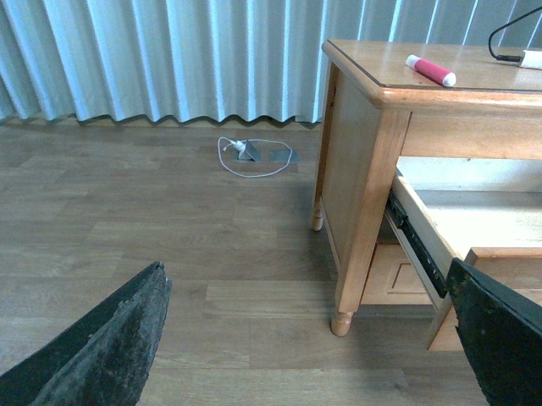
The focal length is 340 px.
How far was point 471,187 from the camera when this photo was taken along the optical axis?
598mm

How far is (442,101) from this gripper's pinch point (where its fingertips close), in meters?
0.382

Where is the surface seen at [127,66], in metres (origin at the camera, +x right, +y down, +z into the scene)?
(-0.650, -0.641, 1.522)

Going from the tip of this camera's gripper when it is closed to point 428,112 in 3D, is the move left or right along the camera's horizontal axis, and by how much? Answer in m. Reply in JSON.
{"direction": "right", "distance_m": 0.186}

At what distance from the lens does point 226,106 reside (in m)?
1.685

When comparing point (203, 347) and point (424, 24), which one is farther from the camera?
point (424, 24)

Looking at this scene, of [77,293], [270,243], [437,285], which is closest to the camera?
[437,285]

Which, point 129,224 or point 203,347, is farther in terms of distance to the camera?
point 129,224

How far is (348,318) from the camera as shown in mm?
671

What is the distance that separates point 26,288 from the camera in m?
0.795

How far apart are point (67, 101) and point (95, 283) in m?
1.190

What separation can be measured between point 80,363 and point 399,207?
17.92 inches

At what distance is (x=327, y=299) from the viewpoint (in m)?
0.792

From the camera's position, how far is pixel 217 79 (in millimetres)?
1553

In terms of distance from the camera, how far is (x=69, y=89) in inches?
61.18

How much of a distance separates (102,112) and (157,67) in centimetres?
38.3

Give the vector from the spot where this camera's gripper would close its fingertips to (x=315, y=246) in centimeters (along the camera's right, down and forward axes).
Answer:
(11.6, 9.2, 85.5)

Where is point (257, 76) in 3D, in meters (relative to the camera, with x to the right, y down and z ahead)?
(-0.064, -0.619, 1.590)

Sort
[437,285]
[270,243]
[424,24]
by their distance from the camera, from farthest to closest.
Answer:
1. [424,24]
2. [270,243]
3. [437,285]

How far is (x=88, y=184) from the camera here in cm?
120.4

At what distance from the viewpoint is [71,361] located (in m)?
0.061

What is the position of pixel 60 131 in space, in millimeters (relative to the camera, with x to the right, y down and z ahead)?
(-1019, -369, 1624)

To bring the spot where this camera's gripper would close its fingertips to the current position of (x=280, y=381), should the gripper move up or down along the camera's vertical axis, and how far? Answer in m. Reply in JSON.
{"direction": "down", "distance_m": 0.305}

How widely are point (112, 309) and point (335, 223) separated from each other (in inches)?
26.57

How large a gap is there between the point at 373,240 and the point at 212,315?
1.326 ft

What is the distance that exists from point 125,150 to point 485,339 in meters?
1.573

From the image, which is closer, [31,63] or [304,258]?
[304,258]
